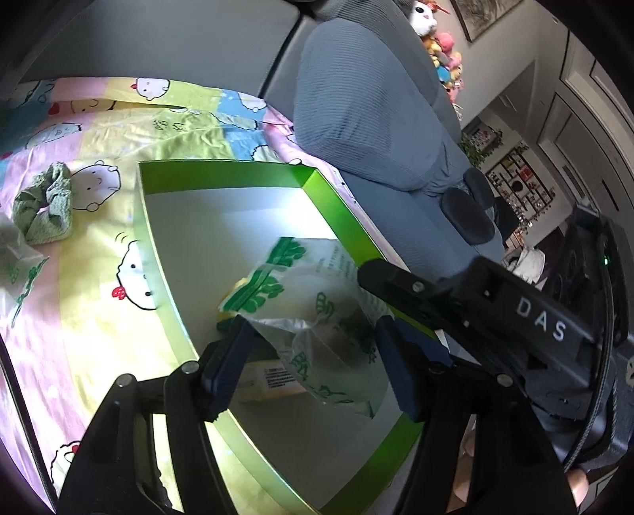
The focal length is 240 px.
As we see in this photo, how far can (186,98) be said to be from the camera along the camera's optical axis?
0.334m

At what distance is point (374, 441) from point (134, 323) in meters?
0.235

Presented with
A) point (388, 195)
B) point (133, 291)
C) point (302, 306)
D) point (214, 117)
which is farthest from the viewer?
point (388, 195)

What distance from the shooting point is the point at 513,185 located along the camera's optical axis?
10.748ft

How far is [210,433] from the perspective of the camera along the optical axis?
4.75 inches

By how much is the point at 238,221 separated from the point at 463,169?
1415mm

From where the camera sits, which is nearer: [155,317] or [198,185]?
[155,317]

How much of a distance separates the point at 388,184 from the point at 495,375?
70.7 cm

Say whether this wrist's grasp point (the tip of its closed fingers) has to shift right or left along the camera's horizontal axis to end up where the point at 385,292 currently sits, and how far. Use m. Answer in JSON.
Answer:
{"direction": "right", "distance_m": 0.031}

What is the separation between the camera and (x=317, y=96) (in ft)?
1.300

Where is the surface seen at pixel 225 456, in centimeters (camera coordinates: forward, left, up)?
(11.5, 6.2, -13.4)

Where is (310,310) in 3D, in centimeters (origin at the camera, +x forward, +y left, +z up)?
(10.6, 0.3, -2.3)

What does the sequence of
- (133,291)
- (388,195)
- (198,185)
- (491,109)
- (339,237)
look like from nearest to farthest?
(133,291), (198,185), (339,237), (388,195), (491,109)

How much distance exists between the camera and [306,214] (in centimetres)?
29.1

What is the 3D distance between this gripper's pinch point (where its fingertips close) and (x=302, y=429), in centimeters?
10.5

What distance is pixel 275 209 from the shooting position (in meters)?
0.292

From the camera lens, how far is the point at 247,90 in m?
0.431

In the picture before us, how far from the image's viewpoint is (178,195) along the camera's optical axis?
17.8 cm

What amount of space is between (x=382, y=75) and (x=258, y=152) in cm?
32.4

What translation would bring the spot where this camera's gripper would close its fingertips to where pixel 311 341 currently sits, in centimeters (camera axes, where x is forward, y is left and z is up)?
(-2.8, 0.2, -0.1)

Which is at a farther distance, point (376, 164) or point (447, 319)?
point (376, 164)

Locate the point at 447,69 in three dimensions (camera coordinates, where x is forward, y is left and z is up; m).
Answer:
(0.805, -0.654, 0.946)

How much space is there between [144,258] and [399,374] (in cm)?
17.2

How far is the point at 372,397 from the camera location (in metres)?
0.114

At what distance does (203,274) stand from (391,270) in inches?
6.02

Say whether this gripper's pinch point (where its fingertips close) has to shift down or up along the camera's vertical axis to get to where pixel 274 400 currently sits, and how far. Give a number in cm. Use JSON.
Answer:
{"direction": "down", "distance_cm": 7.4}

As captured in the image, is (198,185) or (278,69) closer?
(198,185)
